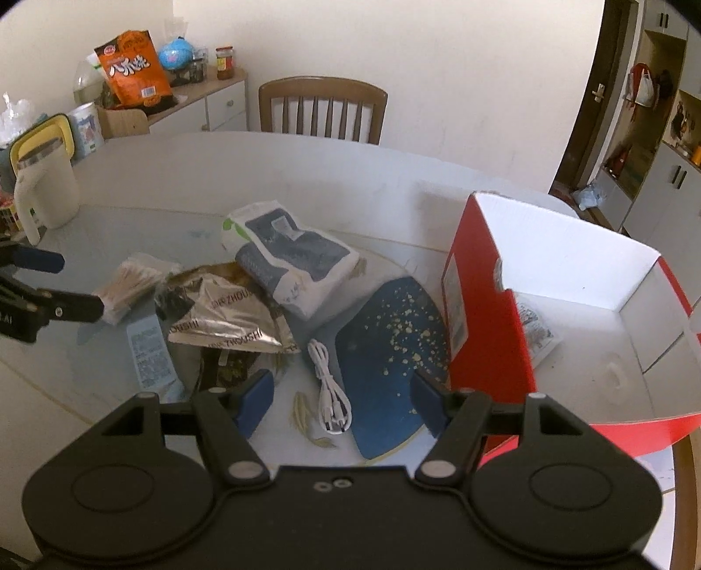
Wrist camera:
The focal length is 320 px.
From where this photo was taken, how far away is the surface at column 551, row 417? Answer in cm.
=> About 7.3 cm.
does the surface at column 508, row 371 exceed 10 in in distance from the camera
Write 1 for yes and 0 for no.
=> 0
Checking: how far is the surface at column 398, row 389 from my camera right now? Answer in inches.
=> About 9.3 in.
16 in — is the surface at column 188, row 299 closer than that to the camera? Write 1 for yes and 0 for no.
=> 1
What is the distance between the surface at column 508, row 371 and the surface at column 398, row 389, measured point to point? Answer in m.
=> About 0.096 m.
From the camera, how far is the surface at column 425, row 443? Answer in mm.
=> About 210 mm.
